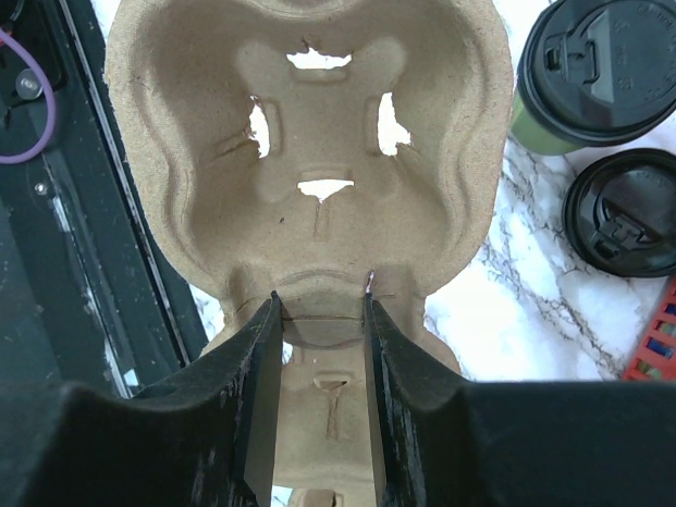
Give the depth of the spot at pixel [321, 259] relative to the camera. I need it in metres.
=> 0.144 metres
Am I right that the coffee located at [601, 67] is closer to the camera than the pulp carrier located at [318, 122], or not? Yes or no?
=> no
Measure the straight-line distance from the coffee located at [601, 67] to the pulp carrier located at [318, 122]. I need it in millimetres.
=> 176 millimetres
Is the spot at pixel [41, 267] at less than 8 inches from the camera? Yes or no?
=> no
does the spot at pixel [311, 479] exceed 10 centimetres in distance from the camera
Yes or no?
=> yes
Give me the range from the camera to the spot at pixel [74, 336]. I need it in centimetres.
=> 41.9 centimetres
